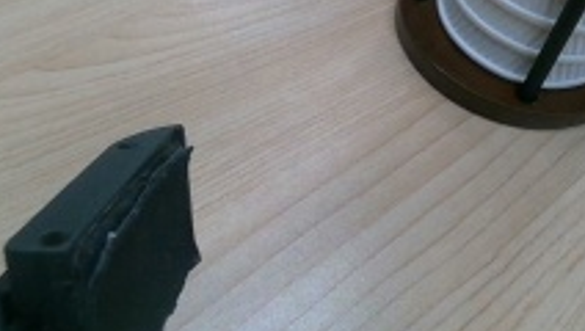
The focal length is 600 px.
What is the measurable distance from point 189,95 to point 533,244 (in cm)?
13.5

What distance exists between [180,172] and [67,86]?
0.498 feet

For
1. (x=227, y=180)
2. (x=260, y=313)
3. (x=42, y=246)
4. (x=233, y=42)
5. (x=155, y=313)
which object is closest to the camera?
(x=42, y=246)

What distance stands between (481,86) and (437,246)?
0.220 feet

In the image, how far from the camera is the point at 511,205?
209mm

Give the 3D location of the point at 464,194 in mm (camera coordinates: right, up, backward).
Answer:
(62, -10, -211)

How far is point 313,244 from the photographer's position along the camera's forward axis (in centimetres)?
19.8

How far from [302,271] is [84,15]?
0.14 meters

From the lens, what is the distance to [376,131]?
0.732ft

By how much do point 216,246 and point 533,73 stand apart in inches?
5.00

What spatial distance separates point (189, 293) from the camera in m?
0.19

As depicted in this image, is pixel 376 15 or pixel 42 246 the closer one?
pixel 42 246

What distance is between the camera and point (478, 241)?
0.659 ft

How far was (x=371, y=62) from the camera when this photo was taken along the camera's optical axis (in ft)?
0.79

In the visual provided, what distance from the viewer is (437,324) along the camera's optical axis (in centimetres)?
18.6

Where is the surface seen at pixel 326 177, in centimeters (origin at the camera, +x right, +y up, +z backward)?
(1.3, -0.4, -21.1)

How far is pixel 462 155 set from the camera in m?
0.22

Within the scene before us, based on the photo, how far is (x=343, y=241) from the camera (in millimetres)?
199

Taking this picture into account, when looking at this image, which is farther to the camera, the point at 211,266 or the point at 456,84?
the point at 456,84

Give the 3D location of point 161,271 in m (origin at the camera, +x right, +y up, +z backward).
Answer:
(-0.018, -0.015, -0.086)

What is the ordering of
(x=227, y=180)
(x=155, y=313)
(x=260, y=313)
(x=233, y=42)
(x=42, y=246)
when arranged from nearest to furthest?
(x=42, y=246), (x=155, y=313), (x=260, y=313), (x=227, y=180), (x=233, y=42)

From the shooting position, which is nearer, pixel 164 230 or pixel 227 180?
pixel 164 230

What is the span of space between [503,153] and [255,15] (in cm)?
11.6
